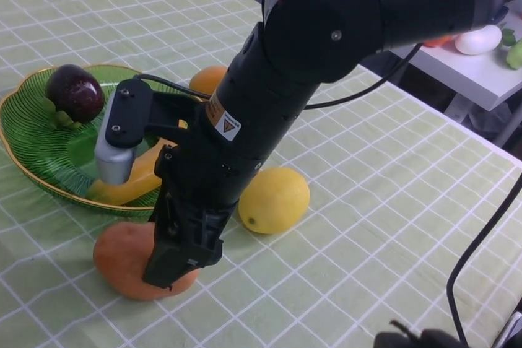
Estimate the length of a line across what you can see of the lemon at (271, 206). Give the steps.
True span ≈ 7.7 cm
Edge pixels: (254, 232), (295, 171)
Span in the image = √((295 - 254)² + (232 - 171)²) = 73 px
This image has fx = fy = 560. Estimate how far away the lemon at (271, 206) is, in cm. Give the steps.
Distance from the camera = focal length · true span / span in the image = 560 · 7.7 / 73 = 59.1 cm
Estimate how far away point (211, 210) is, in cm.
41.3
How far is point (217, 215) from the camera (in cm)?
41.5
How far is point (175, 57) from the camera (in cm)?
86.7
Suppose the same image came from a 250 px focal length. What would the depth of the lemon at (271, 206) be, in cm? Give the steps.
Distance from the camera = focal length · true span / span in the image = 250 · 7.7 / 73 = 26.4 cm
